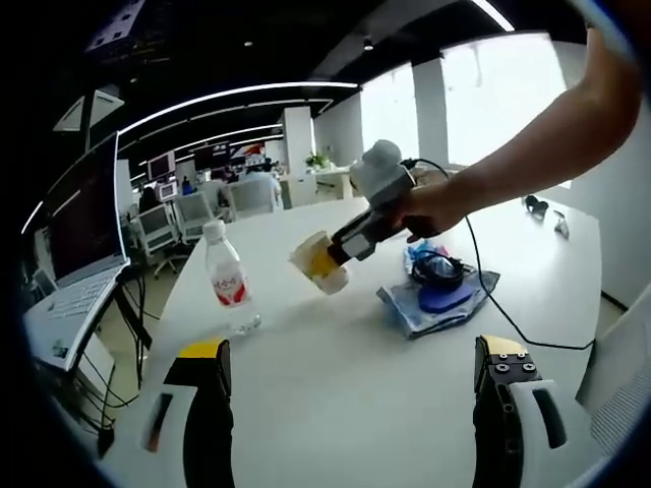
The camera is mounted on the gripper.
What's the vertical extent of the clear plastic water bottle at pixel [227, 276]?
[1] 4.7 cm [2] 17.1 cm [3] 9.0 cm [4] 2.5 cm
2
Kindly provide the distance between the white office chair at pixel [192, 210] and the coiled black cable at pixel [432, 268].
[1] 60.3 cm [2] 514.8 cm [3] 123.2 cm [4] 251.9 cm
4
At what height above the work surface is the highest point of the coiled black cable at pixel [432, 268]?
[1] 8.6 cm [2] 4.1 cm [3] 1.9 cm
2
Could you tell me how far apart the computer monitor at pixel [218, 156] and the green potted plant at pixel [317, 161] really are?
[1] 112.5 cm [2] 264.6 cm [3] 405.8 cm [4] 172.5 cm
4
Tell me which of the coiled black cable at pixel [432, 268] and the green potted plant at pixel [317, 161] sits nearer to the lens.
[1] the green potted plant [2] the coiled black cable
2
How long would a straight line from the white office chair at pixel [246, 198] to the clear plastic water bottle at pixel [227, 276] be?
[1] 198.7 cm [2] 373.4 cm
1
